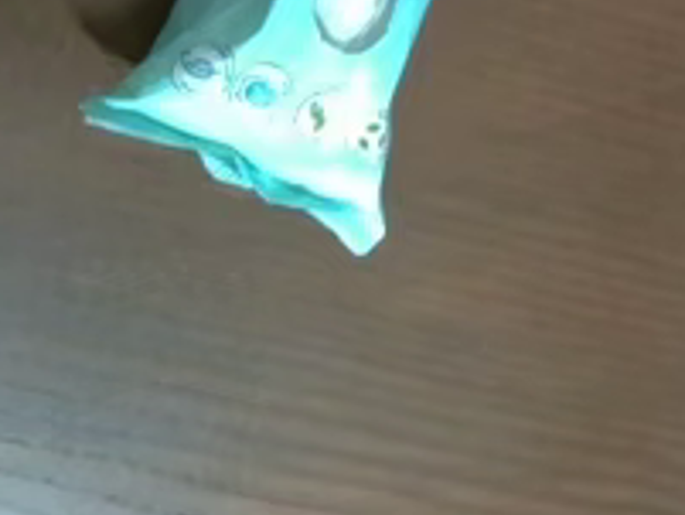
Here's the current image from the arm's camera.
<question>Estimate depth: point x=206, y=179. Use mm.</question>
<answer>283 millimeters.</answer>
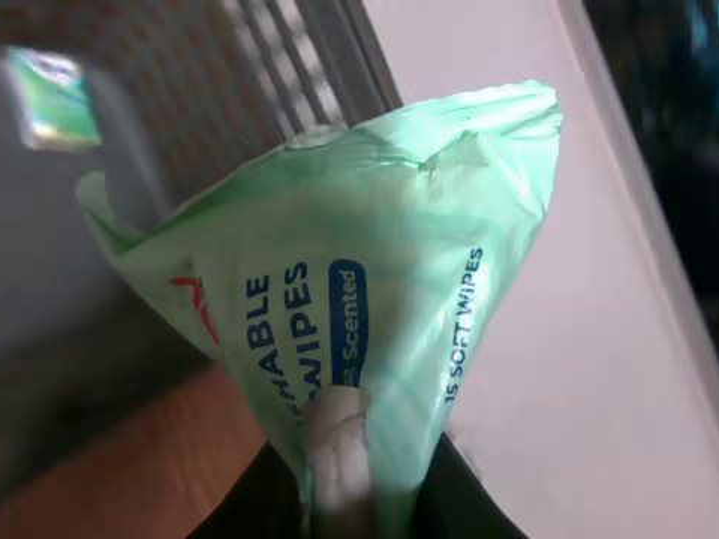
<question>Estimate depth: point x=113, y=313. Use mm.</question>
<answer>398 millimeters.</answer>
